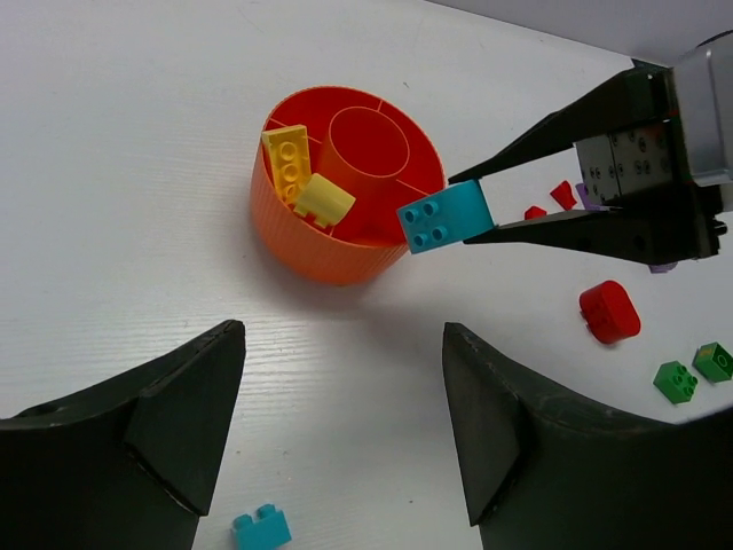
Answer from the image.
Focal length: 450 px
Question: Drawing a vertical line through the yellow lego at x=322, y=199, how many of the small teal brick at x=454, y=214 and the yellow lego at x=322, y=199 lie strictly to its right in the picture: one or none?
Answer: one

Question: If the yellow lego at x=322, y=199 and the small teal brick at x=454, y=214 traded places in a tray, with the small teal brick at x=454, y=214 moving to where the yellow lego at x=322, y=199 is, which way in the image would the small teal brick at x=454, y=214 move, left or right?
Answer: left

